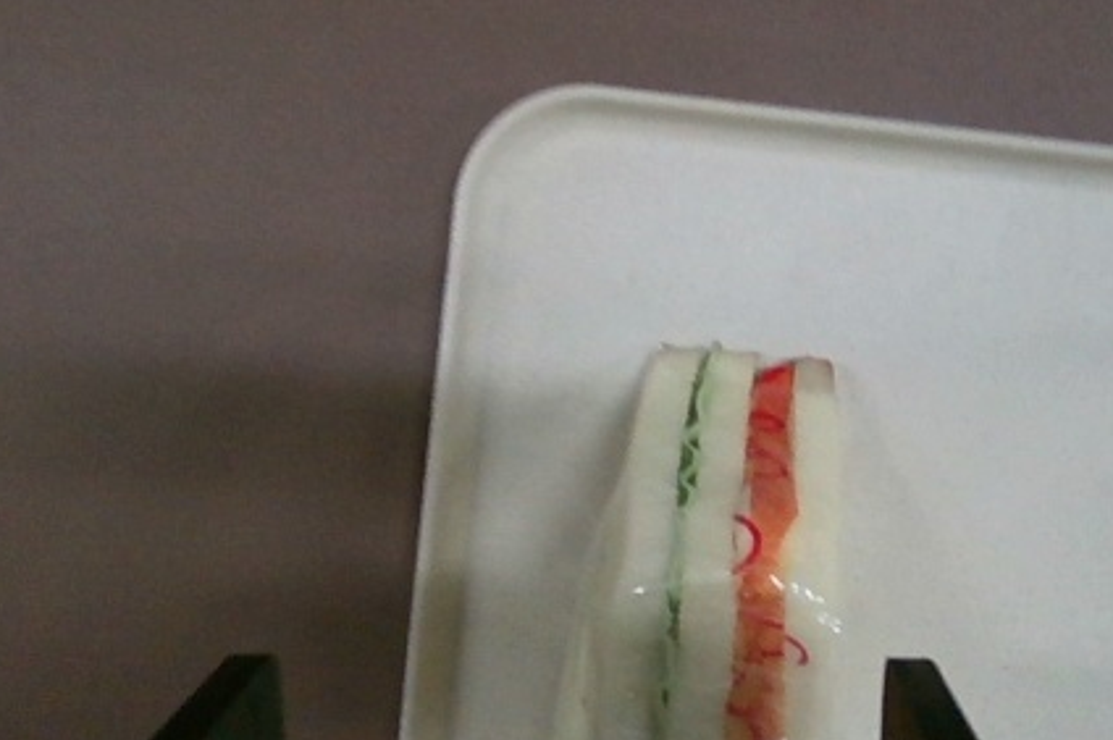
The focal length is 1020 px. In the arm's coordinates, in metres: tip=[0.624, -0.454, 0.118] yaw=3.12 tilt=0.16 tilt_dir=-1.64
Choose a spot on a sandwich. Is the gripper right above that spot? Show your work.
Sandwich: pixel (712, 649)
Where the gripper would land: (601, 611)
Error right in the picture: about 0.021 m
Error up in the picture: about -0.006 m
Picture right, in the arm's axes = (cos(yaw), sin(yaw)) = (cos(3.12), sin(3.12)) = (-1.000, 0.022)
Picture up, in the arm's axes = (-sin(yaw), cos(yaw)) = (-0.022, -1.000)
Move = error right * picture right + error up * picture up = 0.021 * (-1.000, 0.022) + (-0.006) * (-0.022, -1.000) = (-0.021, 0.006) m
Goal = tip + move = (0.624, -0.454) + (-0.021, 0.006) = (0.603, -0.448) m
Distance to move = sqrt((-0.021)^2 + 0.006^2) = 0.022 m
Lined up (within 0.02 m)? 0.022 >= 0.02, so no
